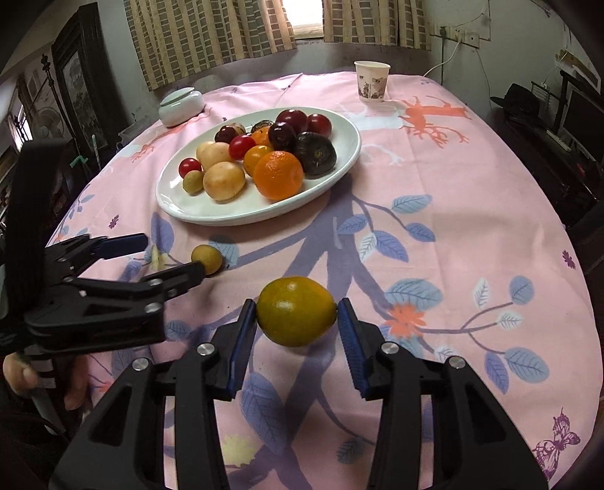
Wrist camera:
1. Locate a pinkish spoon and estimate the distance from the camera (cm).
Pinkish spoon not found
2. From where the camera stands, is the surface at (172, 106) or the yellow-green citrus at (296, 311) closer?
yellow-green citrus at (296, 311)
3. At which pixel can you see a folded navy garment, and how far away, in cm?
Not in view
